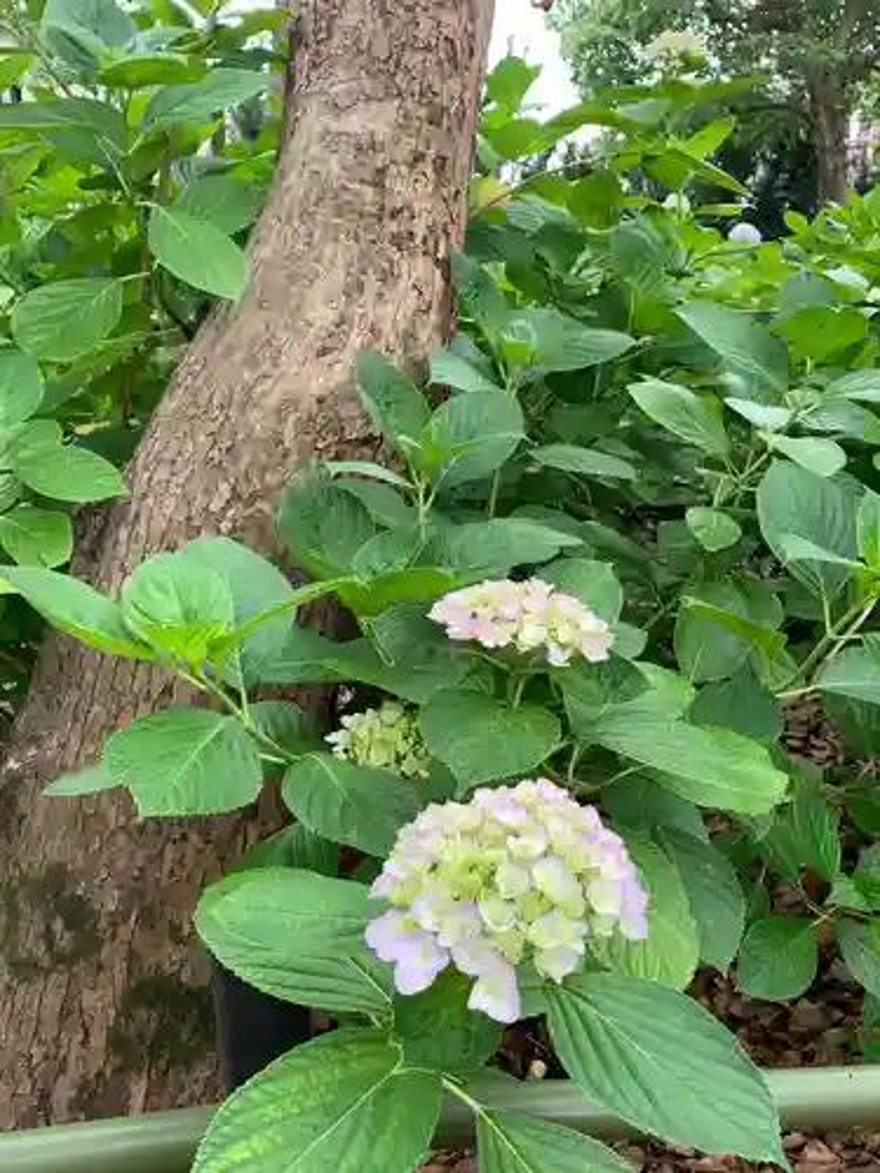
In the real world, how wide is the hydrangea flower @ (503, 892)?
Side to side, the width of the hydrangea flower @ (503, 892) is about 131 millimeters.
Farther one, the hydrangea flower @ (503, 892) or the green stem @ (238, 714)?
In terms of distance to the camera, between the hydrangea flower @ (503, 892) and the green stem @ (238, 714) the larger belongs to the green stem.
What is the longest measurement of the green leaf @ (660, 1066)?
The physical length of the green leaf @ (660, 1066) comes to roughly 133 millimeters.
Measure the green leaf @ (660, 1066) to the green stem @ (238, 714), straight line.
The straight-line distance between the green leaf @ (660, 1066) and the green stem @ (238, 714) is 363 millimeters.
